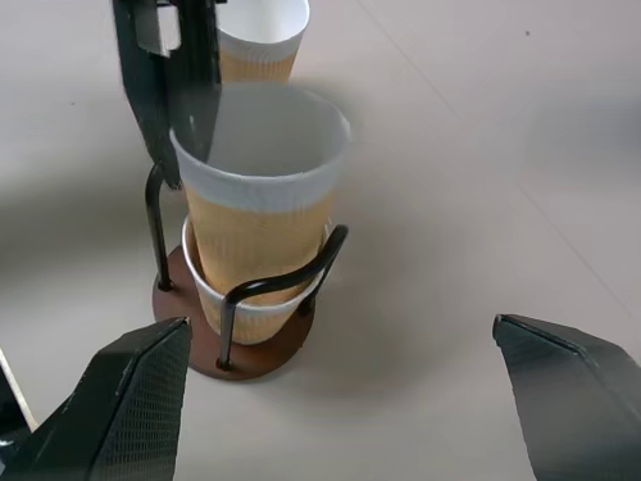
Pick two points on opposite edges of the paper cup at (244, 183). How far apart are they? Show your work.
True span ≈ 6.2 cm
Endpoints: (187, 197), (342, 161)
Span in pixels = √((342 - 187)² + (197 - 161)²) = 159 px
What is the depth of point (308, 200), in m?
0.191
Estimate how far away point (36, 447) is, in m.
0.062
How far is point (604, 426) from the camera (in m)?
0.070
